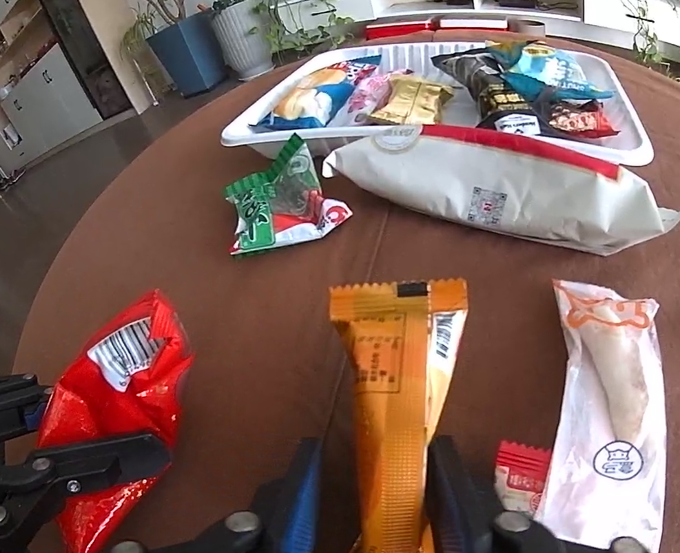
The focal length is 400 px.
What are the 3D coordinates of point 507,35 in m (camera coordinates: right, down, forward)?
(0.191, -0.308, 0.392)

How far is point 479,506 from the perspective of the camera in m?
0.07

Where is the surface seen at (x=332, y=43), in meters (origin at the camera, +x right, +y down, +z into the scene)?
(-0.068, -1.233, 1.821)

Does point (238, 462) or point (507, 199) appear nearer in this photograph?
point (238, 462)

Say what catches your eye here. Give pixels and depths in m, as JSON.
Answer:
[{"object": "small red-and-white sachet", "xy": [522, 475], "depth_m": 0.096}, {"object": "pale long packet", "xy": [613, 410], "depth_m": 0.095}, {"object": "white tray", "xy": [245, 132], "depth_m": 0.267}, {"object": "big white bag", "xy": [503, 197], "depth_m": 0.162}, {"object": "green packet", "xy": [277, 203], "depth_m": 0.214}, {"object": "orange snack bar", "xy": [400, 417], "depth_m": 0.092}]

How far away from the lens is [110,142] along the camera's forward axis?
2420 mm

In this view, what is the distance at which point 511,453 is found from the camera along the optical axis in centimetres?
10.2

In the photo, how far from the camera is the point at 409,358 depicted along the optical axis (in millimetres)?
100

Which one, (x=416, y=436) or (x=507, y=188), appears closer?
(x=416, y=436)

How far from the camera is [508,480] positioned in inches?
3.78

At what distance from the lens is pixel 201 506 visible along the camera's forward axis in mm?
125

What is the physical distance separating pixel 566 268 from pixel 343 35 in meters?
2.12

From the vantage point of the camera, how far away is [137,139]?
2161mm

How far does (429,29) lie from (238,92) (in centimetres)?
178.9

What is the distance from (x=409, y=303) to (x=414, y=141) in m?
0.10

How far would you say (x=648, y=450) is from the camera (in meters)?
0.08

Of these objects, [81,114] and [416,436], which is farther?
[81,114]

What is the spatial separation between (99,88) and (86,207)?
4.880 feet
